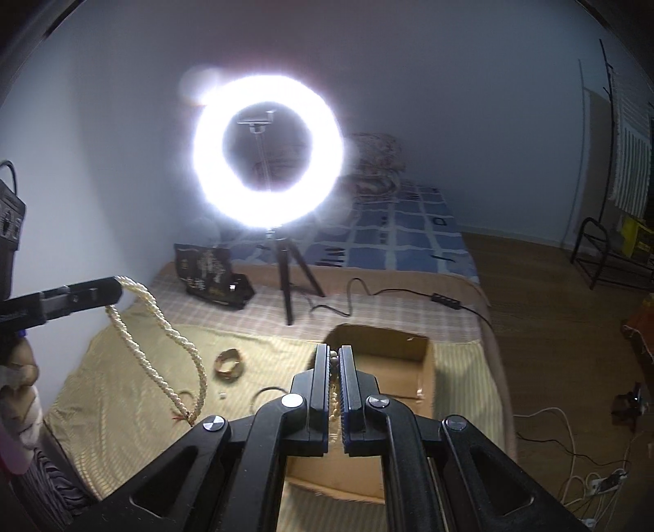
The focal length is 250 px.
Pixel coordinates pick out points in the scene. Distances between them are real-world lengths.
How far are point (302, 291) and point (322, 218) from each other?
1.663ft

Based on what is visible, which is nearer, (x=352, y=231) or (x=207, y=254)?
(x=207, y=254)

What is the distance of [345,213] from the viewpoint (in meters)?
1.071

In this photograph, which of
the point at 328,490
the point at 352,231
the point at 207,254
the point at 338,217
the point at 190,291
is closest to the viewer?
the point at 328,490

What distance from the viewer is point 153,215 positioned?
683 millimetres

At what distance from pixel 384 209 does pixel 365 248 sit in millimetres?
382

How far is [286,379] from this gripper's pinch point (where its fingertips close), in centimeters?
31.5

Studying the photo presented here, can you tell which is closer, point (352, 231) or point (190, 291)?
point (190, 291)

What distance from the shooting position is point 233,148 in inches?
14.99

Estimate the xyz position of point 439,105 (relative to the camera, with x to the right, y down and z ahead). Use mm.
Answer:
(675, -1095, 1145)

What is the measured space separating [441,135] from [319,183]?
4.472 feet

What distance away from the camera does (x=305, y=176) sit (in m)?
0.387

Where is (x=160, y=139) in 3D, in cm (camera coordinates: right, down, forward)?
(-59.1, -50.7, 62.3)

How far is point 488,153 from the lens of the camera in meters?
1.224

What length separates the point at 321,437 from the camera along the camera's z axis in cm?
6.7

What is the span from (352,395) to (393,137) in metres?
1.544

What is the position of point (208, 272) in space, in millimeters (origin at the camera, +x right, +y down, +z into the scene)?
(-292, -30, 561)

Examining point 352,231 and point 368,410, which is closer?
point 368,410

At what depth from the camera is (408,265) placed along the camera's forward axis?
69.4cm

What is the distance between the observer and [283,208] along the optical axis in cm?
43.2

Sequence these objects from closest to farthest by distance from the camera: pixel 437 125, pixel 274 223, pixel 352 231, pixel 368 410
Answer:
1. pixel 368 410
2. pixel 274 223
3. pixel 352 231
4. pixel 437 125

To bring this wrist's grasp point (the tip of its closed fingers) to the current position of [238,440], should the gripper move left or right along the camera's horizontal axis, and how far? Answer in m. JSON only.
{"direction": "left", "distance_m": 0.029}

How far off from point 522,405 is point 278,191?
3.085 feet

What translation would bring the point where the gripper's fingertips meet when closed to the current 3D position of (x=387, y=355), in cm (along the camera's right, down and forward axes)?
(10.1, 8.6, 29.0)

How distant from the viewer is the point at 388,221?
3.198 feet

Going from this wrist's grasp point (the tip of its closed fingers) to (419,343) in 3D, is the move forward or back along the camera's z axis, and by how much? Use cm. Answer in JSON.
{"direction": "forward", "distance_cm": 25.5}

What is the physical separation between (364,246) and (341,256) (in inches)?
3.94
